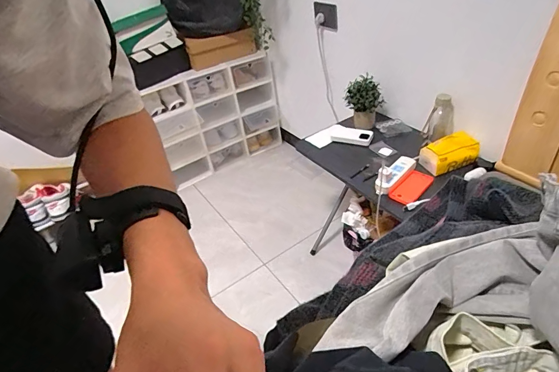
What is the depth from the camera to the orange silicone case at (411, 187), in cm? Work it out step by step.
Opposite edges: (396, 201), (427, 174)
True size parallel to the image plane ~ 12.2 cm
Apparent size = sqrt((427 - 396)**2 + (201 - 174)**2) = 41 px
Focal length ~ 360 px
Depth = focal length * true size / apparent size = 360 * 12.2 / 41 = 107.1 cm
